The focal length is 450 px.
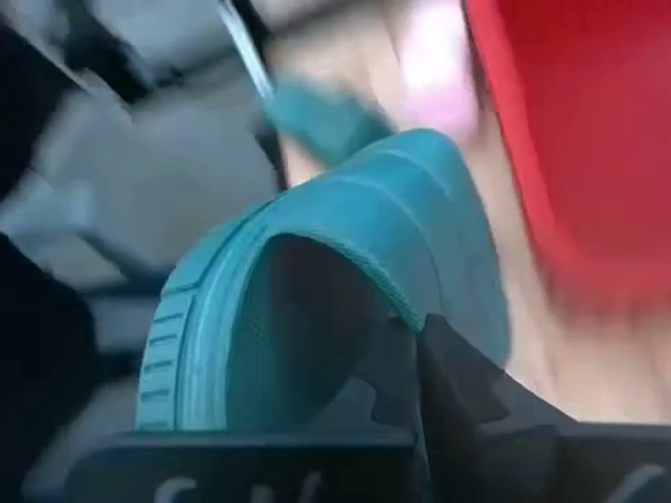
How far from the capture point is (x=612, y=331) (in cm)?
42.8

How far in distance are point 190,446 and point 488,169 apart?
567 millimetres

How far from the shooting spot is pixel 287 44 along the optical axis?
2.564 feet

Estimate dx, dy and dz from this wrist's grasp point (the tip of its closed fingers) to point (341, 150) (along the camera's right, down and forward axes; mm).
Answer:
(-11, -139, 433)

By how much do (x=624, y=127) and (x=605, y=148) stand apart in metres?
0.033

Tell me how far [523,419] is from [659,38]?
62.5cm

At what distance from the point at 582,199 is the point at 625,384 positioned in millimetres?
190

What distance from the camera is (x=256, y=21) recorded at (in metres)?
0.716

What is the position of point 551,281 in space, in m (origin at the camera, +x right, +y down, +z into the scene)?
(0.233, 0.032, 0.469)

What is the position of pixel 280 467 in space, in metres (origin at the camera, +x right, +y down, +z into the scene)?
(-0.004, 0.017, 0.035)

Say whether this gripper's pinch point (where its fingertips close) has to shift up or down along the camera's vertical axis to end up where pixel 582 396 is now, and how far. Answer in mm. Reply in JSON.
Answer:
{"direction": "down", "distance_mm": 121}

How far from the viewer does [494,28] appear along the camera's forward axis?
391 mm

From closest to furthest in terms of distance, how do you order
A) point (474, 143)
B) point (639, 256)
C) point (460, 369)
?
point (460, 369) → point (639, 256) → point (474, 143)

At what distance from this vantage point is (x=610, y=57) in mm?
511

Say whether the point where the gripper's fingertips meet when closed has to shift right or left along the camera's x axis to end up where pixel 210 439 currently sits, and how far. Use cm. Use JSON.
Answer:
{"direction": "left", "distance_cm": 3.0}

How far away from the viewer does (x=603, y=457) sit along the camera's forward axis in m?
0.034

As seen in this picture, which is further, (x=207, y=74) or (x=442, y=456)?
(x=207, y=74)

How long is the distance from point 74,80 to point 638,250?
2.887 ft

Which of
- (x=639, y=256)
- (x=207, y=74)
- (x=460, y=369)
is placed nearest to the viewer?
(x=460, y=369)

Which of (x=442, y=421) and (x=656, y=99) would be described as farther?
(x=656, y=99)

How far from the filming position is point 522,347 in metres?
0.456

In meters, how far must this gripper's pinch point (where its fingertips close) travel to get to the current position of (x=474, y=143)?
0.519

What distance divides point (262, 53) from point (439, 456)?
0.749m

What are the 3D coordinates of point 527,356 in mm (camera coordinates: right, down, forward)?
(198, 109, 450)

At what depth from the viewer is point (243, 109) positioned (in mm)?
785

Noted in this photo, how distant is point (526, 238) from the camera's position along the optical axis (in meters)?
0.499
